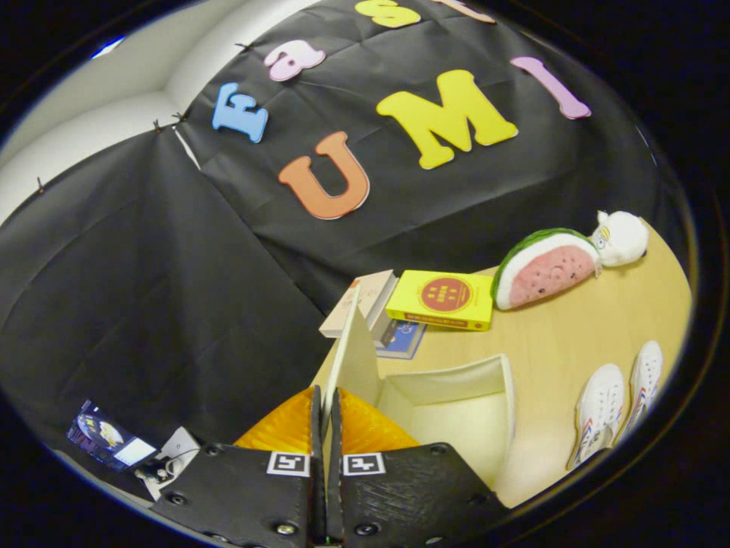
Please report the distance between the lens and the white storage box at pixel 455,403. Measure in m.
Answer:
0.357 m
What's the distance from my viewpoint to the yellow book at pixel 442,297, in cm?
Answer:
58.9 cm
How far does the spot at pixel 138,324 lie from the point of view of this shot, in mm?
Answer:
565 mm
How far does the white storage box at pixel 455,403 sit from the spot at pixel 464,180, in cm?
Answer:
69.0 cm
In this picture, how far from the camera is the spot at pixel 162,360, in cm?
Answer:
59.8 cm
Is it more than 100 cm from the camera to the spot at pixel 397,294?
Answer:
no
